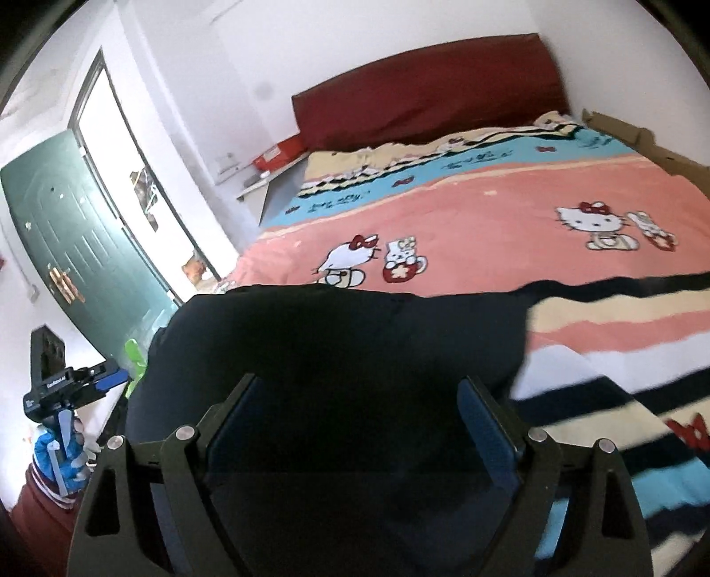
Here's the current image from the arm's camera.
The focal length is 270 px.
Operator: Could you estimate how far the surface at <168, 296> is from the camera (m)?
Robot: Depth: 1.791 m.
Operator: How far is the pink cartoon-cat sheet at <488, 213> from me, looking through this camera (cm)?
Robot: Roughly 52.6 cm.
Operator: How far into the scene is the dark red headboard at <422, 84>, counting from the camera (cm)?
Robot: Estimated at 100.5 cm.
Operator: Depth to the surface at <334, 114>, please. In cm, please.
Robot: Looks like 122.2 cm.
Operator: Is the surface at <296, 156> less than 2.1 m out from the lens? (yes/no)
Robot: Yes
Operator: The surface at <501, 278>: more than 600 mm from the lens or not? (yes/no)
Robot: No
